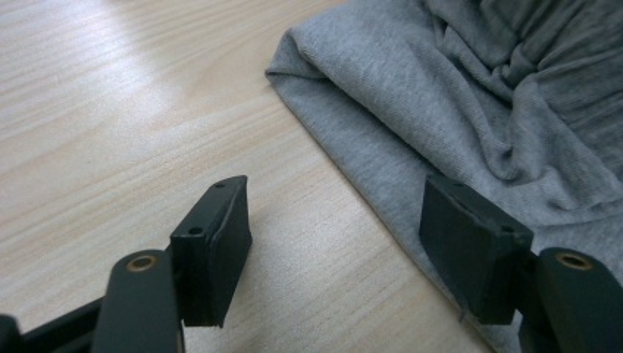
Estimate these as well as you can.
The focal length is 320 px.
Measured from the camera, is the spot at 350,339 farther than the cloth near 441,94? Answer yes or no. No
